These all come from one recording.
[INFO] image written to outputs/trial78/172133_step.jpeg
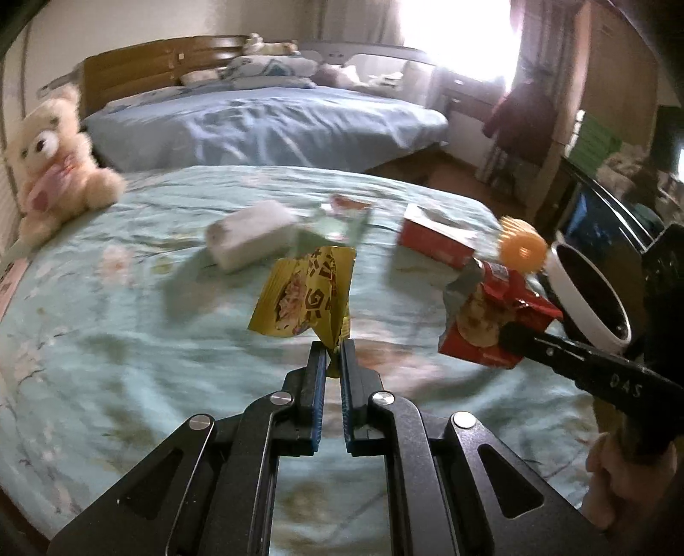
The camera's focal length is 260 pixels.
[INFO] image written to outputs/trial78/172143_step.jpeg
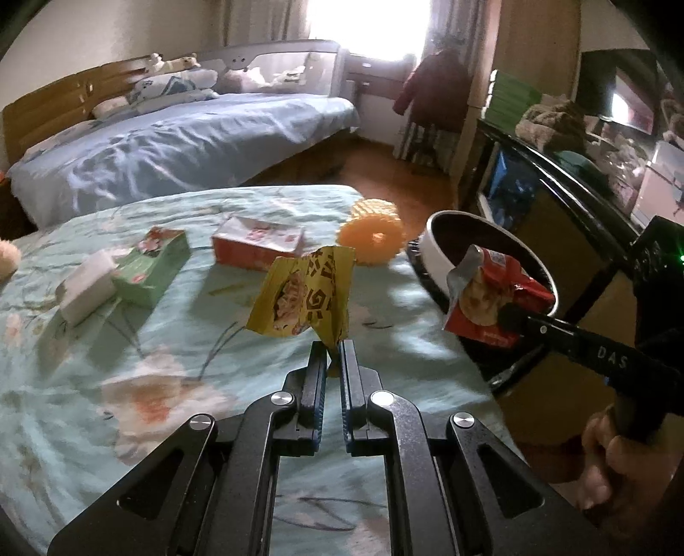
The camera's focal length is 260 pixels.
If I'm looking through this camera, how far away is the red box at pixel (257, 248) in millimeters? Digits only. 238
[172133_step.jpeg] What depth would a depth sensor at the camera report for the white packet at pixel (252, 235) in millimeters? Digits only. 216
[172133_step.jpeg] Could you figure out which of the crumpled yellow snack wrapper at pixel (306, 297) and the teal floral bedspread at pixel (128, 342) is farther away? teal floral bedspread
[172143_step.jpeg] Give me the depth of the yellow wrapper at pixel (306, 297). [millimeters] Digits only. 116
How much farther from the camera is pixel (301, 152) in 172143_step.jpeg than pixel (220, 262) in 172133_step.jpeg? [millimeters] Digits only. 883
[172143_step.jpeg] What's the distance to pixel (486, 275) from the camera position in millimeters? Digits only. 149
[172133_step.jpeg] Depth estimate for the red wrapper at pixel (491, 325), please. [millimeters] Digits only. 139
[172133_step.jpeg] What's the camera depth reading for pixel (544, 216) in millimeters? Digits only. 1084
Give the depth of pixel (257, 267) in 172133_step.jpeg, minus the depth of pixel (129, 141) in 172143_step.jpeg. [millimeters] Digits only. -183
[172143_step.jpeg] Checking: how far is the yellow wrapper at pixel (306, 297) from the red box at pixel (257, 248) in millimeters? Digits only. 140
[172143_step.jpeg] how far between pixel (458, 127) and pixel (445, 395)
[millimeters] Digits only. 2190
